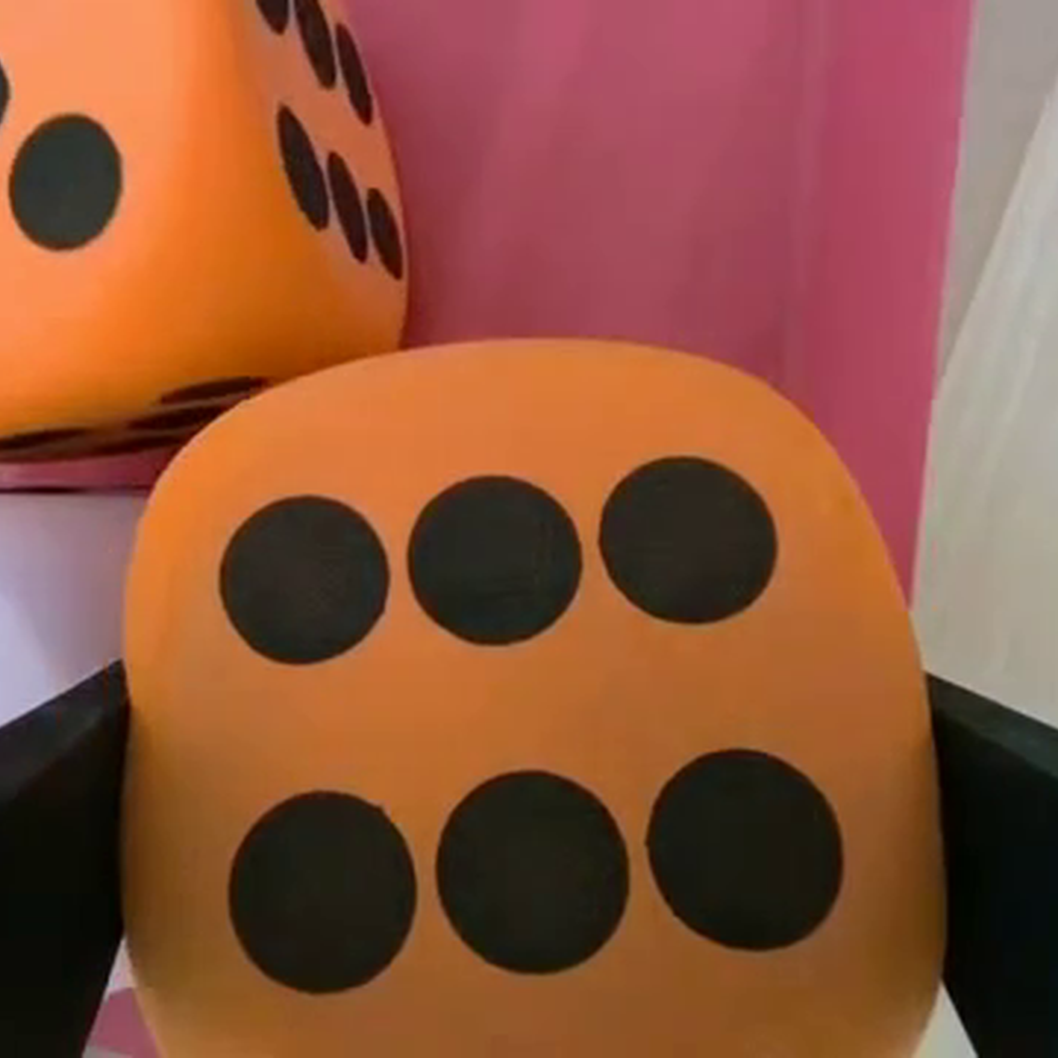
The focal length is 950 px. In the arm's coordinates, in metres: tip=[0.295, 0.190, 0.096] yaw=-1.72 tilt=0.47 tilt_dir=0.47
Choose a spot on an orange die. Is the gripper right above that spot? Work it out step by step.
Orange die: at (524, 747)
Spot straight below the gripper: (486, 702)
Gap right in the image ≈ 0.007 m
Gap up in the image ≈ -0.001 m
Image right, in the arm's axes = (cos(yaw), sin(yaw)) = (cos(-1.72), sin(-1.72)) = (-0.149, -0.989)
Image up, in the arm's axes = (-sin(yaw), cos(yaw)) = (0.989, -0.149)
Move = gap right × image right + gap up × image up = 0.007 × (-0.149, -0.989) + (-0.001) × (0.989, -0.149) = (-0.002, -0.007) m
Target = tip + move = (0.295, 0.190) + (-0.002, -0.007) = (0.293, 0.183) m
Length of the move = √((-0.002)² + (-0.007)²) = 0.007 m
Lined up (within 0.02 m)? 0.007 < 0.02, so yes
